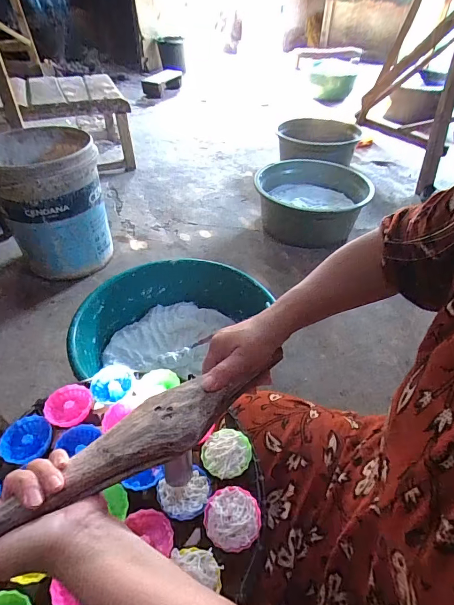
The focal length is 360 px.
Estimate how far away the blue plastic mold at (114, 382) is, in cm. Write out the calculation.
Opposite edges: (90, 384), (132, 384)
Physical size ≈ 6.4 cm
Size in the image = 132 - 90 = 42 px
Distance = focal length · physical size / size in the image = 360 · 6.4 / 42 = 54.9 cm
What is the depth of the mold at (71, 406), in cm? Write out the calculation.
Opposite edges: (43, 407), (92, 407)
Physical size ≈ 6.9 cm
Size in the image = 92 - 43 = 49 px
Distance = focal length · physical size / size in the image = 360 · 6.9 / 49 = 50.7 cm
